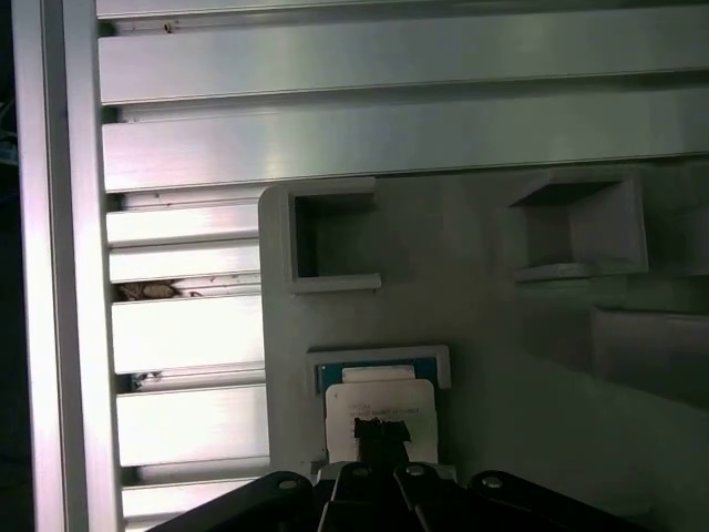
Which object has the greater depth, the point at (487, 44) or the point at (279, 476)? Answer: the point at (487, 44)
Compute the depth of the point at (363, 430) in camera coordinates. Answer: roughly 6.4 inches
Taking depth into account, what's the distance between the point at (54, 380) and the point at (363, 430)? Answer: roughly 5.4 inches
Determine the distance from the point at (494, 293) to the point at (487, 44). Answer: roughly 4.5 inches
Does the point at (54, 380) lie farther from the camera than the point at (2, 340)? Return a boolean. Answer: false
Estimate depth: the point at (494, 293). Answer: roughly 7.4 inches
